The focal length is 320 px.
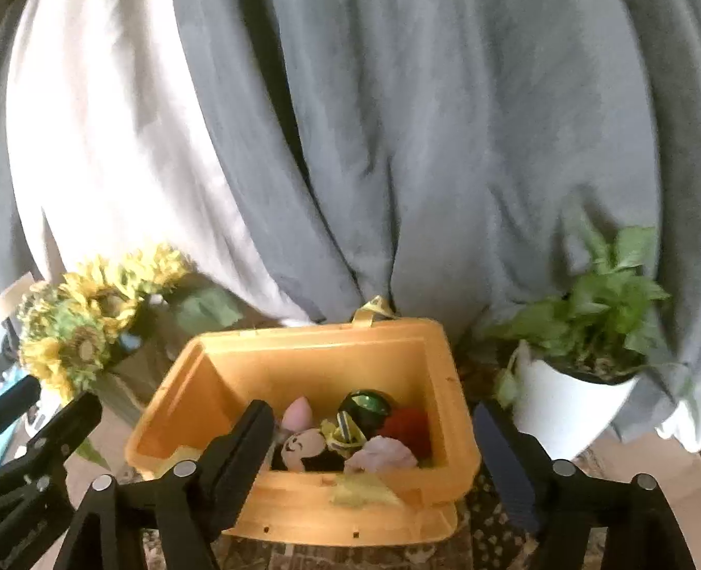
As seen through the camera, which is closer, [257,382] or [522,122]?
[522,122]

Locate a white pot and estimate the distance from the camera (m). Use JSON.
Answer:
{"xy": [575, 369], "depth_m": 0.218}

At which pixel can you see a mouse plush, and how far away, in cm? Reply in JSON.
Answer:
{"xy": [304, 446], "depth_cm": 29.0}

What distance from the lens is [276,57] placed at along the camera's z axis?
0.926 ft

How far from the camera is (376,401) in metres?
0.327

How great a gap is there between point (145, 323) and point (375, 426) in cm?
30.5

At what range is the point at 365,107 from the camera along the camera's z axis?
12.03 inches

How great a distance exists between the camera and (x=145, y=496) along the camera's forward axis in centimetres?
5.7

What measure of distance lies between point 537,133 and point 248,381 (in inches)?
17.23

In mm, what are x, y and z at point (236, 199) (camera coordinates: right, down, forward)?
(-169, -129, 442)

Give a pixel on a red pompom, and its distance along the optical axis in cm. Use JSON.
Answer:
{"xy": [410, 424], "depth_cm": 30.2}

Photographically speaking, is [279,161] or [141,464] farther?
[279,161]

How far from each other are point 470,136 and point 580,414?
281 mm

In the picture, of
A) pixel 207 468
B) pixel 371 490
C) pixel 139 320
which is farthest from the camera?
pixel 139 320

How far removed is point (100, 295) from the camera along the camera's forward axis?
11.61 inches

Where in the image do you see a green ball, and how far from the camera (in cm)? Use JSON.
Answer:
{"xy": [365, 405], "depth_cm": 31.8}

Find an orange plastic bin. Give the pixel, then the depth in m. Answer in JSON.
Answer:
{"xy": [306, 359], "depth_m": 0.347}

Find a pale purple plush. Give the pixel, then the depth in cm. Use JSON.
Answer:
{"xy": [381, 456], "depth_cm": 25.2}

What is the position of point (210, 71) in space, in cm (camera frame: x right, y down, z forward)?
(-16.4, -24.8, 28.2)

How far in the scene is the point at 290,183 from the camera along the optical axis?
324mm

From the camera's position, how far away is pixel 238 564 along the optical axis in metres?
0.219

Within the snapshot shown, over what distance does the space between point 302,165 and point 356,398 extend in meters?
0.260

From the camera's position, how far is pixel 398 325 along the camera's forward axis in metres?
0.332
